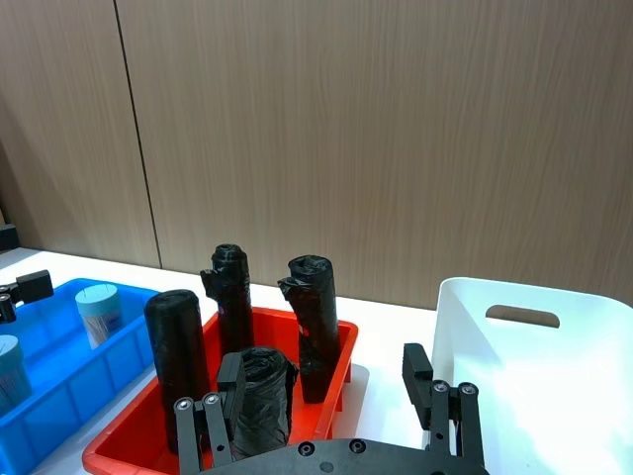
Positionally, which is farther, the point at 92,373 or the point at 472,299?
the point at 472,299

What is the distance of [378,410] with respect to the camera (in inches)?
16.93

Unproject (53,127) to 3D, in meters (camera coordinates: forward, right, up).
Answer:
(0.713, -0.481, 0.205)

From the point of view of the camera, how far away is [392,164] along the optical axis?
555 mm

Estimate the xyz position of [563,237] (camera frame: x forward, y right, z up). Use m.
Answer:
(0.517, 0.333, 0.000)

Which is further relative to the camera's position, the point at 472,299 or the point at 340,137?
the point at 340,137

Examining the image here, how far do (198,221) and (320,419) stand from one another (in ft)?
1.513

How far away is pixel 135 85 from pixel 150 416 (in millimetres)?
521

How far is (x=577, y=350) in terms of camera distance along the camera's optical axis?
1.436 ft

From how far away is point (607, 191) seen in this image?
48.1cm

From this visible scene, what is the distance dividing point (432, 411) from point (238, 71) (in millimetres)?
563

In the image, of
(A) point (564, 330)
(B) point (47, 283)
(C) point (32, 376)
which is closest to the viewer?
(B) point (47, 283)

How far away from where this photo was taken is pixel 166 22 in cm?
58.3

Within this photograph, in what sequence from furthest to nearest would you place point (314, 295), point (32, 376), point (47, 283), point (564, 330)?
point (32, 376)
point (564, 330)
point (314, 295)
point (47, 283)

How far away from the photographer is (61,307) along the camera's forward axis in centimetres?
54.2

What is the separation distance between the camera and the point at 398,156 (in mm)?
548

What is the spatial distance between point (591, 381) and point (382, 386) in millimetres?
231

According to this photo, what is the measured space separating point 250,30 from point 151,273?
0.469 m

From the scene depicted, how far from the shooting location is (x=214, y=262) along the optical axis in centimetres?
43.8

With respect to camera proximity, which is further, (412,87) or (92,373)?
(412,87)

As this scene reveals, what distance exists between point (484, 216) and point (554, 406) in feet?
0.807

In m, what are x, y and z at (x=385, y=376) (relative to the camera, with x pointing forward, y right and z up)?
(0.478, 0.087, -0.171)

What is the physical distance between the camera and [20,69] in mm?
688
